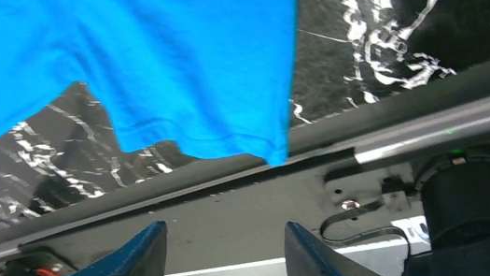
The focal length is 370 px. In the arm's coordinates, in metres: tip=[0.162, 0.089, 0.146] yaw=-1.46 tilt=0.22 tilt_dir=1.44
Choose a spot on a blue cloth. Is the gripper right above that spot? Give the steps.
Blue cloth: at (178, 39)
Spot straight below the gripper: (270, 64)
Error right in the image ≈ -0.060 m
Error up in the image ≈ 0.014 m
Image right, in the arm's axes = (cos(yaw), sin(yaw)) = (cos(-1.46), sin(-1.46)) = (0.111, -0.994)
Image up, in the arm's axes = (-sin(yaw), cos(yaw)) = (0.994, 0.111)
Move = error right × image right + error up × image up = -0.060 × (0.111, -0.994) + 0.014 × (0.994, 0.111) = (0.007, 0.061) m
Target = tip + move = (0.162, 0.089) + (0.007, 0.061) = (0.169, 0.150) m
Distance to move = √(0.007² + 0.061²) = 0.061 m
Lined up (within 0.02 m)? 0.061 ≥ 0.02, so no
